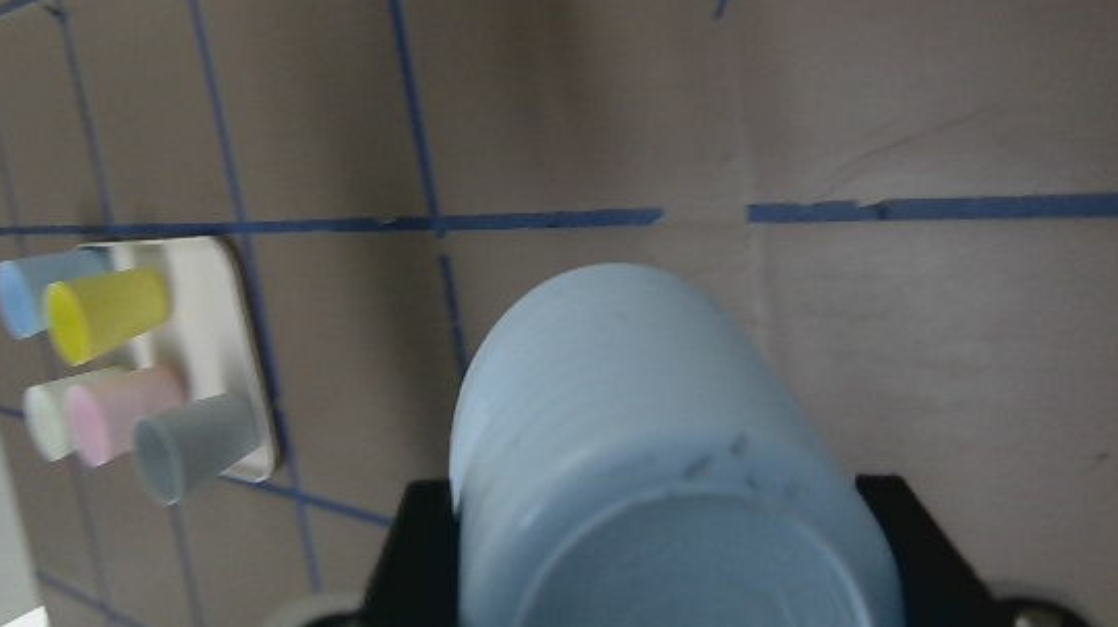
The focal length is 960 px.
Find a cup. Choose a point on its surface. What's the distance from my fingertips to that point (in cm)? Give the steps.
Where the fingertips would meet: at (652, 524), depth ≈ 16.0 cm
Cup: at (201, 437), depth ≈ 79.2 cm
Ahead = object depth - fingertip depth = 79.2 - 16.0 = 63.2 cm
Right of the fingertips ≈ -32.4 cm
Down from the fingertips ≈ 15.6 cm
Total distance = √(ahead² + right² + down²) = √(63.2² + (-32.4)² + 15.6²) = 72.7 cm
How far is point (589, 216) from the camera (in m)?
0.56
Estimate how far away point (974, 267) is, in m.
0.43
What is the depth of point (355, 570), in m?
0.80
